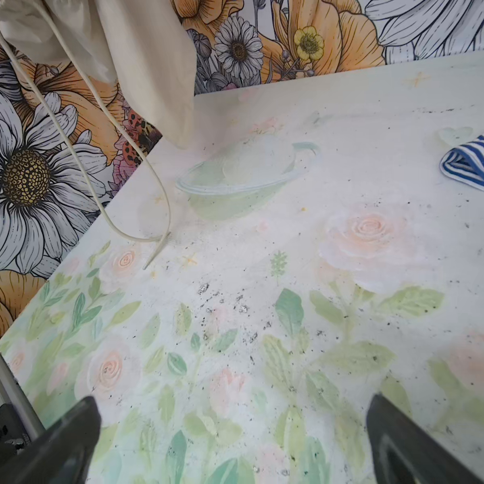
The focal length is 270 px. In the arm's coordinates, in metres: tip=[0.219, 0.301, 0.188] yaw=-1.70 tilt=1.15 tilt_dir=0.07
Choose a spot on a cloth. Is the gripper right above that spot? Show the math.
Cloth: pixel (128, 41)
Where the gripper would land: (319, 445)
Offset right in the image ≈ -0.099 m
Offset up in the image ≈ 0.332 m
Image right, in the arm's axes = (cos(yaw), sin(yaw)) = (cos(-1.70), sin(-1.70)) = (-0.129, -0.992)
Image up, in the arm's axes = (-sin(yaw), cos(yaw)) = (0.992, -0.129)
Move = offset right × image right + offset up × image up = -0.099 × (-0.129, -0.992) + 0.332 × (0.992, -0.129) = (0.342, 0.055) m
Goal = tip + move = (0.219, 0.301) + (0.342, 0.055) = (0.561, 0.356) m
Distance to move = √(0.342² + 0.055²) = 0.346 m
Lined up (within 0.02 m)? 0.346 ≥ 0.02, so no
